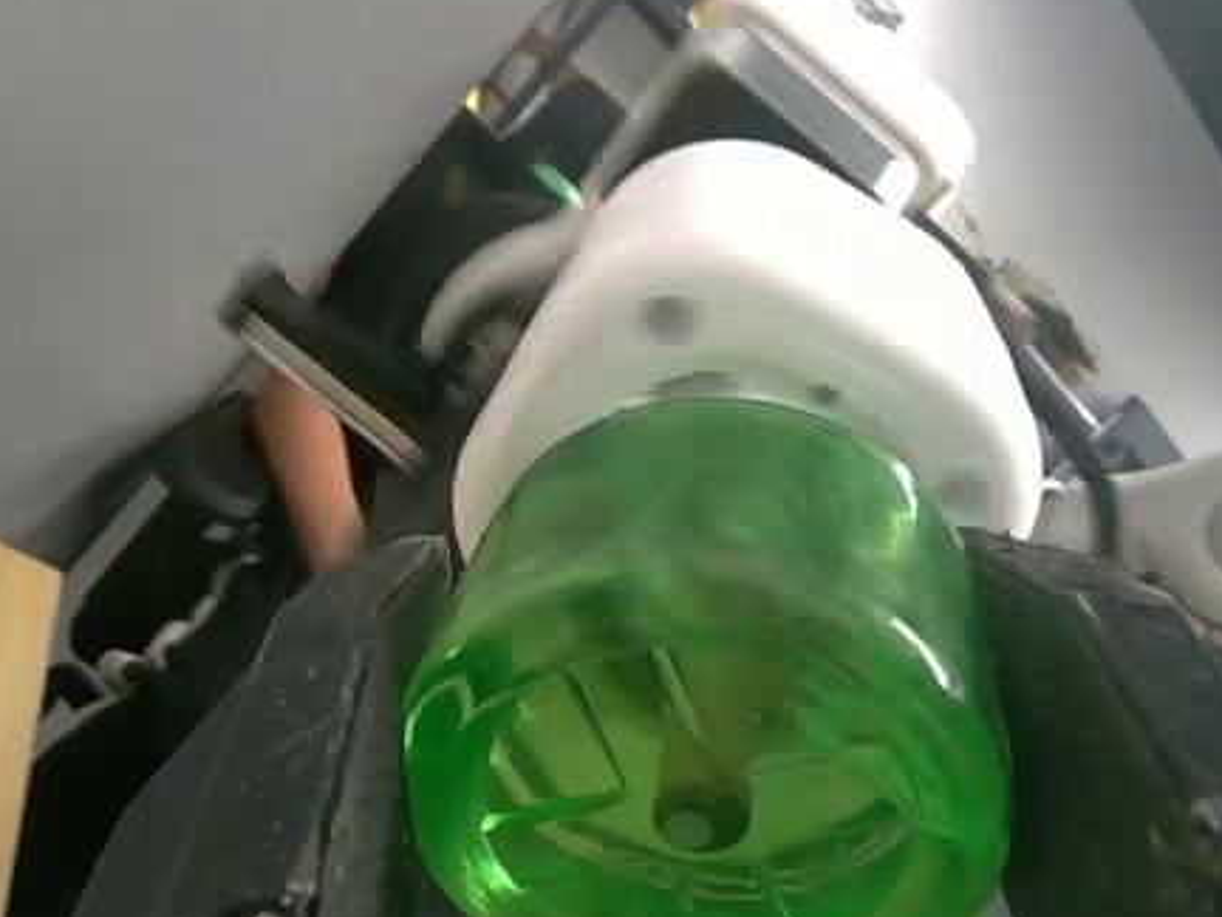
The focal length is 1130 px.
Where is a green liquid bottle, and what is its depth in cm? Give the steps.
Location: (711, 771)
Edge pixels: (408, 708), (997, 708)
Size in the image = 997 - 408 = 589 px
Real size ≈ 4.0 cm
Depth = focal length * real size / size in the image = 1130 * 4.0 / 589 = 7.7 cm
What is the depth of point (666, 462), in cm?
8.7
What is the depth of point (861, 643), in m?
0.07
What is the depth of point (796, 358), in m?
0.11
